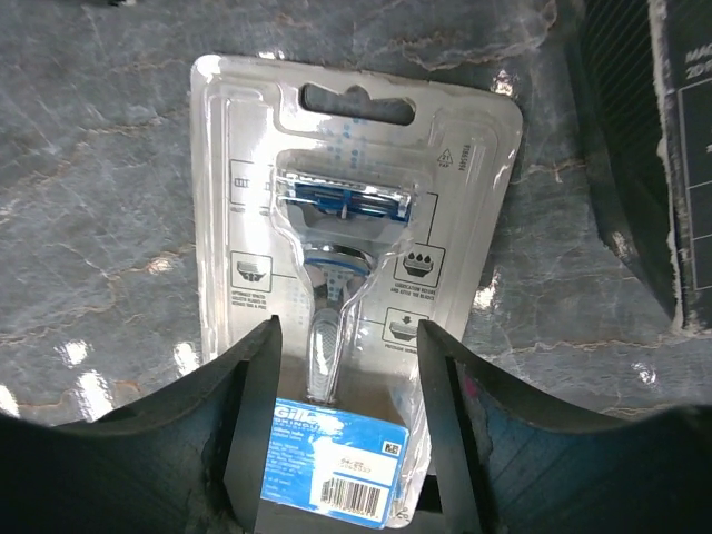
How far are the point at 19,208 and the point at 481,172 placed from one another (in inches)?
7.13

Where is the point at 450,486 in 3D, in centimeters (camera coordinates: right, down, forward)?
(2.2, 5.0, 9.9)

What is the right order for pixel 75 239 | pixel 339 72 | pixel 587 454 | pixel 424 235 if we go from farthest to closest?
1. pixel 75 239
2. pixel 424 235
3. pixel 339 72
4. pixel 587 454

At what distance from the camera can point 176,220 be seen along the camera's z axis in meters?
0.166

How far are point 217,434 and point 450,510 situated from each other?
5.8 centimetres

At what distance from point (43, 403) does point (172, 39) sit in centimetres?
20.5

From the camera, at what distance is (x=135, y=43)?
0.138m

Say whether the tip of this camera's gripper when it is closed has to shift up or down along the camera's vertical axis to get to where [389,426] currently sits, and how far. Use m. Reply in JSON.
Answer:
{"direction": "down", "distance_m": 0.041}

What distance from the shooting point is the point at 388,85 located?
0.131 m

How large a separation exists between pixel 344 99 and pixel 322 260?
0.167 ft

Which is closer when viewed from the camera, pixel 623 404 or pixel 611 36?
pixel 611 36

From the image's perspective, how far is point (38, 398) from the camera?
0.755 feet

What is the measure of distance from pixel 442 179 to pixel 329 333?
6.4cm

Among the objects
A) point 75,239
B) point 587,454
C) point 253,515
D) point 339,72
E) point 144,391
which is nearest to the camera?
point 587,454

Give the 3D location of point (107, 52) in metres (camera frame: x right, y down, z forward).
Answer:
(-0.081, -0.071, 0.141)

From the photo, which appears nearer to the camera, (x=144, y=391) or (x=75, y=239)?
(x=75, y=239)

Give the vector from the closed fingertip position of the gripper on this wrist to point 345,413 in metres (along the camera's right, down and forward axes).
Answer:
(-0.001, 0.036, 0.020)

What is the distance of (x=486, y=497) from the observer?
72 mm

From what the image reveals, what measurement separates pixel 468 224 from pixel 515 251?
19mm

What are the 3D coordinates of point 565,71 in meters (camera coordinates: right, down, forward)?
(0.060, -0.055, 0.122)

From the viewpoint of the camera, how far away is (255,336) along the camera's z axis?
125mm

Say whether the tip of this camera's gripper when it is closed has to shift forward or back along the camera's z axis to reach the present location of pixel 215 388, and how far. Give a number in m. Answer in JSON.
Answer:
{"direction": "back", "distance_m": 0.062}

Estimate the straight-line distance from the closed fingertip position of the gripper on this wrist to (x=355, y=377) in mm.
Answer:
45

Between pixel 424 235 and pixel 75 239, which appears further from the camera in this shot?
pixel 75 239

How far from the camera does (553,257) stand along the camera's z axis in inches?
5.79

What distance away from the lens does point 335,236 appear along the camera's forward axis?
139 millimetres

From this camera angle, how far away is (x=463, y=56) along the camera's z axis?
0.409ft
